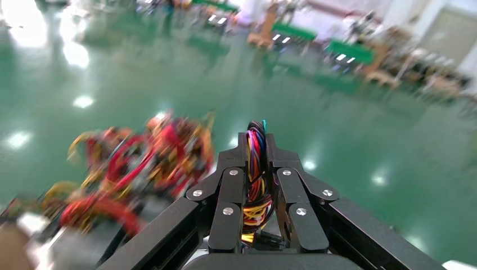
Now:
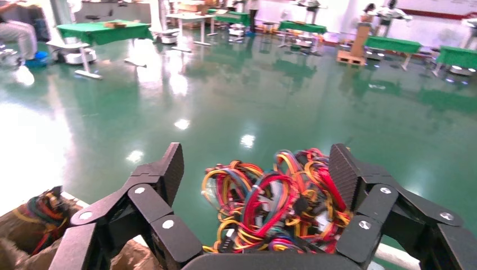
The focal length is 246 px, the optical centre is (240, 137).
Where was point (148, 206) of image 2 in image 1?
on the gripper
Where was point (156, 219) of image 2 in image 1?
on the gripper
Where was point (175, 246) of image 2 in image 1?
on the gripper
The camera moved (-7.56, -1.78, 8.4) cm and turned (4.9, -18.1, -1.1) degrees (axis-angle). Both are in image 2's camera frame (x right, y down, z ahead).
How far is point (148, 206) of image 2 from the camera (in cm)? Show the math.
Same point in image 1: it moves with the camera, so can't triangulate
Depth ≈ 9.1 cm
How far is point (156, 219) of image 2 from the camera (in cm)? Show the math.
Same point in image 1: it moves with the camera, so can't triangulate
Depth ≈ 8.4 cm
